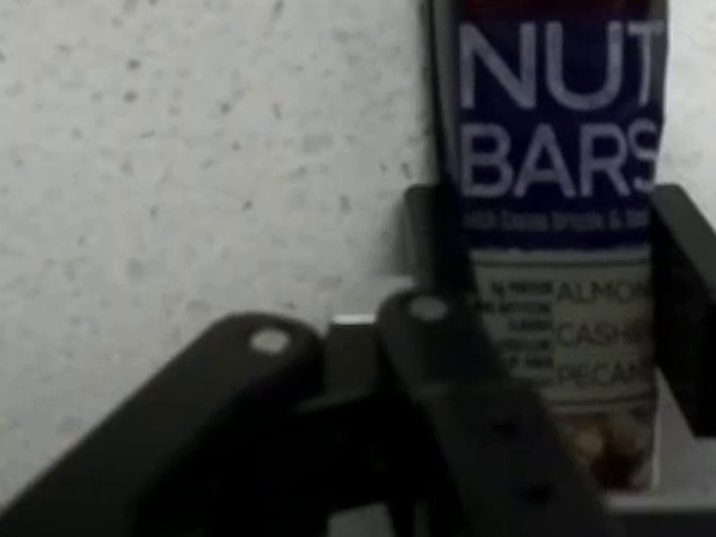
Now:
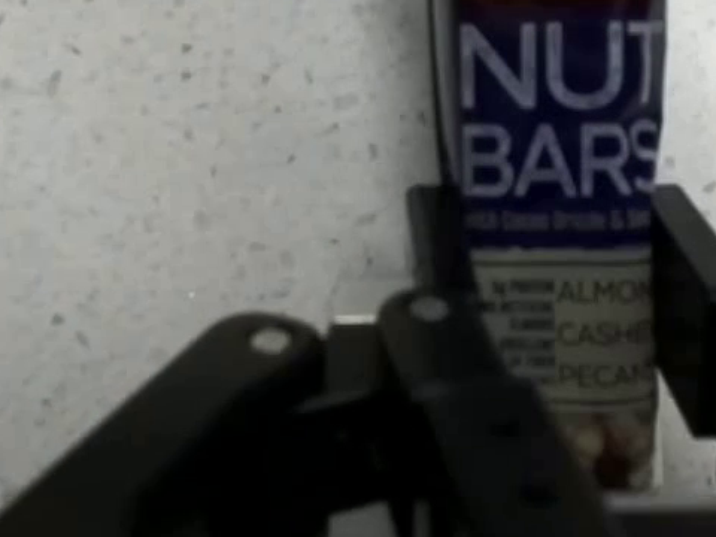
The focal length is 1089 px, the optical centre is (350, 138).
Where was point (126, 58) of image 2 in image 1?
[59, 70]
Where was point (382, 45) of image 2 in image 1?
[365, 79]
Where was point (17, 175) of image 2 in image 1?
out of view
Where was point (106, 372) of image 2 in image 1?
[6, 439]
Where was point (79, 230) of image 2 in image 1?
out of view
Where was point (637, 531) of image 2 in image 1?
on the gripper
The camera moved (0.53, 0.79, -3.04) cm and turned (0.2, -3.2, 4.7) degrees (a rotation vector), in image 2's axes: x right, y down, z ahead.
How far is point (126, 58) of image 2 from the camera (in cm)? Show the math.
In image 1: (59, 70)
Lens distortion: small
With the camera's turn undone = (59, 70) rotated by (-0.2, 3.2, -4.7) degrees = (119, 96)
Disparity in y = 96 - 58 = 38 px
Pixels from centre = 96 - 138 = -42 px
Depth = (focal length * move down - pixels from centre * move ahead) / disparity = (1089 * 0.79 - (-42) * (-3.04)) / 38 = (860.31 - 127.68) / 38 = 732.63 / 38 = 19.3 cm
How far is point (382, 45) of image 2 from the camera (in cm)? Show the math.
In image 1: (365, 79)
Lens distortion: small
With the camera's turn undone = (365, 79) rotated by (-0.2, 3.2, -4.7) degrees = (421, 79)
Disparity in x = 421 - 382 = 39 px
Pixels from centre = 421 - 350 = 71 px
Depth = (focal length * move right - pixels from centre * move ahead) / disparity = (1089 * 0.53 - 71 * (-3.04)) / 39 = (577.17 - (-215.84)) / 39 = 793.01 / 39 = 20.3 cm
